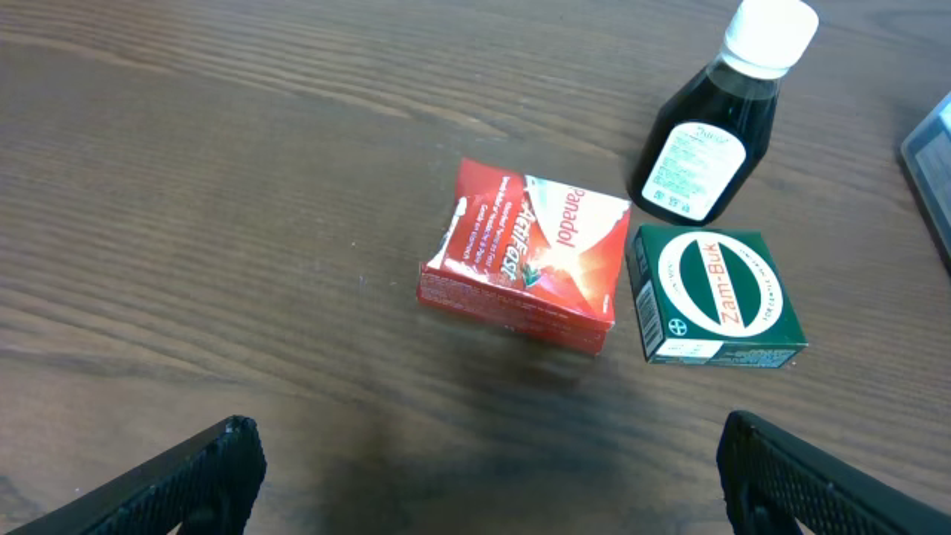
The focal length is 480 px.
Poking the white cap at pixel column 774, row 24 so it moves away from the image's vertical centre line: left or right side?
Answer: Left
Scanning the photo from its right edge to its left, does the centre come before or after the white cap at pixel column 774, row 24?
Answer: After
